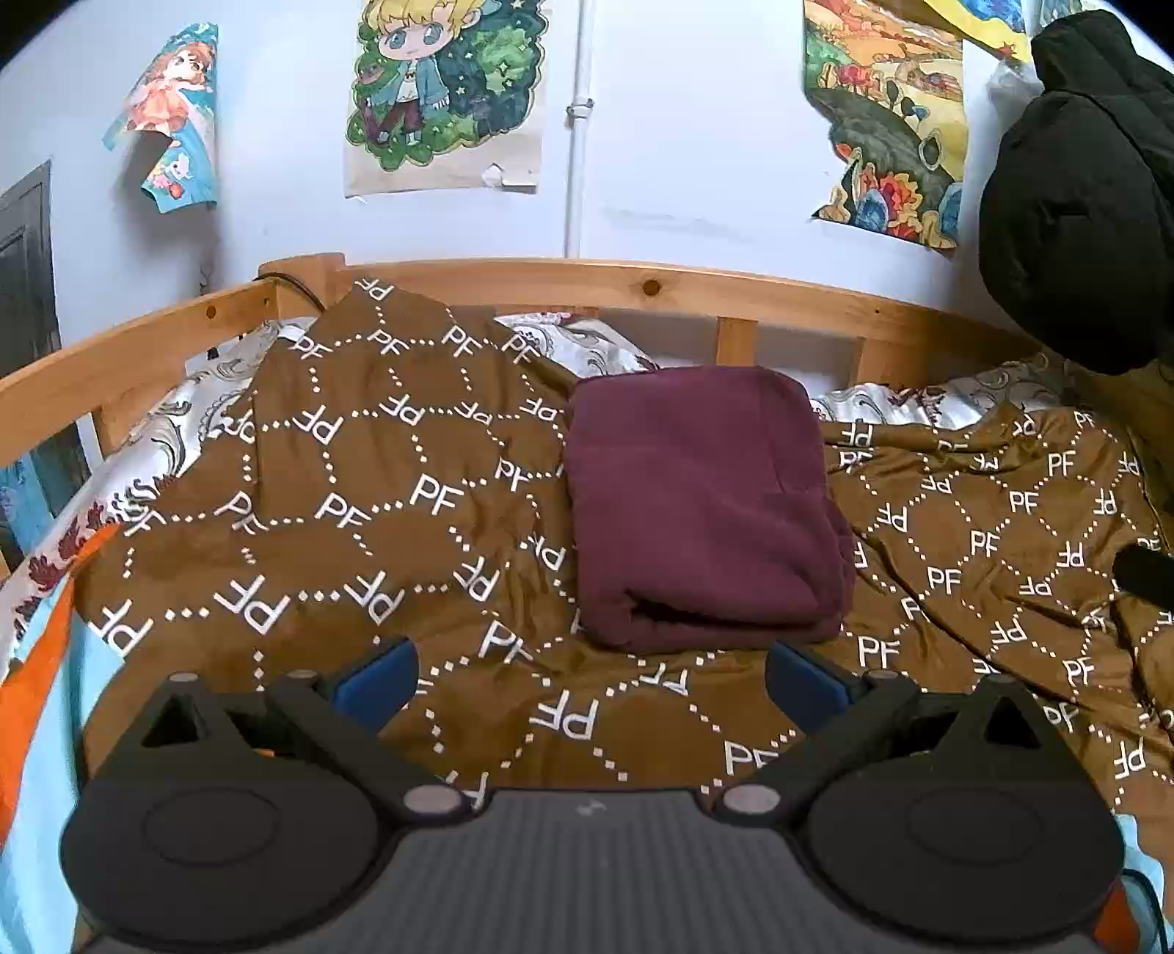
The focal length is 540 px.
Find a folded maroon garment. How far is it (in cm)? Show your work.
Location: (698, 506)
Edge pixels: (573, 523), (832, 497)
Size in the image = √((832 - 573)² + (523 - 497)²) = 260 px
Real size ≈ 18.2 cm
Depth = focal length × real size / size in the image = 540 × 18.2 / 260 = 37.8 cm
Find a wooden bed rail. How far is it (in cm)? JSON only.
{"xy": [661, 282], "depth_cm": 60.1}
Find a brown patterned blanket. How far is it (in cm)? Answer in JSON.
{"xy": [352, 514], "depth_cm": 34.0}
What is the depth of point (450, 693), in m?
0.275
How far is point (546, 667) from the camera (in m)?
0.305
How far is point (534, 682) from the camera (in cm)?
29.0
